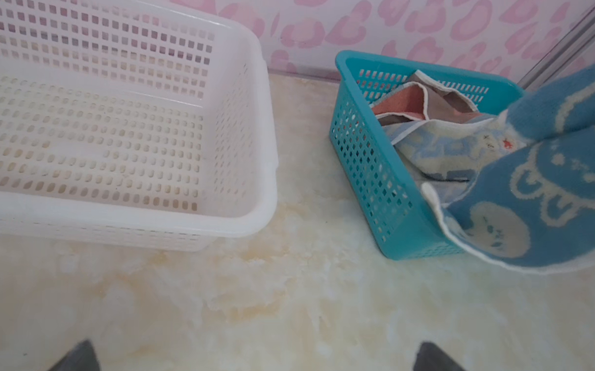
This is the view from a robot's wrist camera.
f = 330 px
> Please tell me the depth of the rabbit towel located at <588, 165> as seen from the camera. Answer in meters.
0.256
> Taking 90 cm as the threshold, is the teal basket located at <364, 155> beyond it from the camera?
Nope.
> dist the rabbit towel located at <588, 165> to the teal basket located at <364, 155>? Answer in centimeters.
18.6
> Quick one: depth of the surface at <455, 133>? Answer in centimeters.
44.4
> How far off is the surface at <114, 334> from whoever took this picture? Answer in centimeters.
24.2
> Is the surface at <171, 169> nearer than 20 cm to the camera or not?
Nope.
